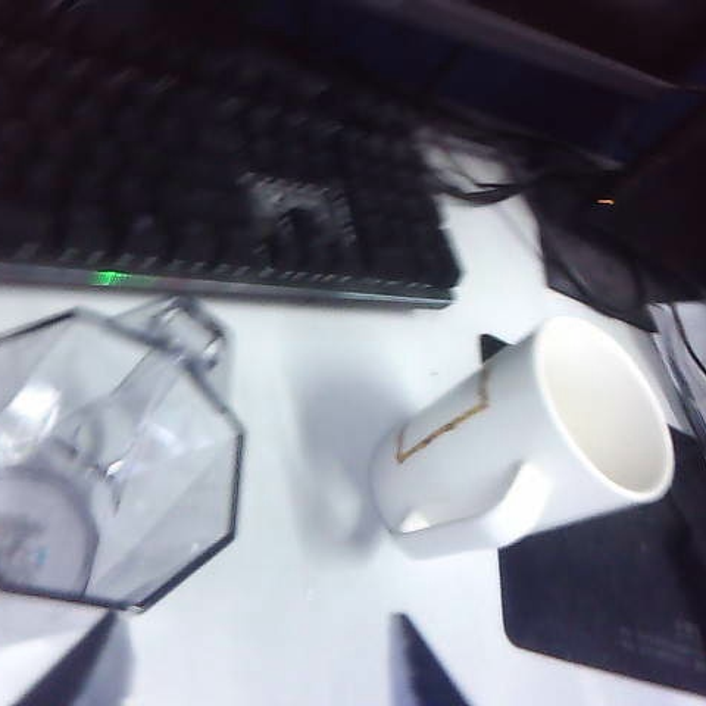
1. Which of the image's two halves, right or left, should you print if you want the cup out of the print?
left
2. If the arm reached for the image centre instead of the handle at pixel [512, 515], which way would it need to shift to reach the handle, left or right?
right
